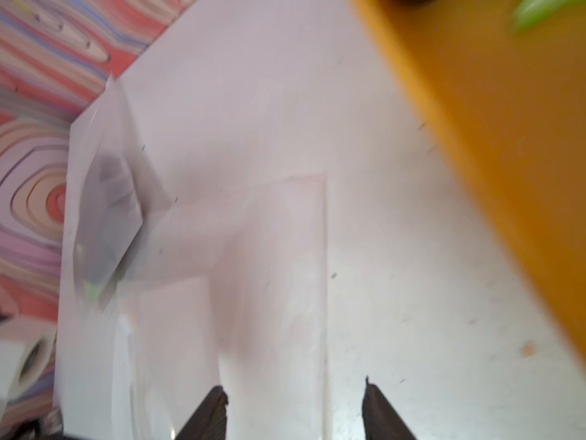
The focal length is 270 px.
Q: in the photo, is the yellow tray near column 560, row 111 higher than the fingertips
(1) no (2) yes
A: (2) yes
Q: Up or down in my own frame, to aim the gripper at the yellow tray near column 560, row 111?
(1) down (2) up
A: (2) up
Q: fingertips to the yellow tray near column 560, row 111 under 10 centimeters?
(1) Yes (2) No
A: (2) No
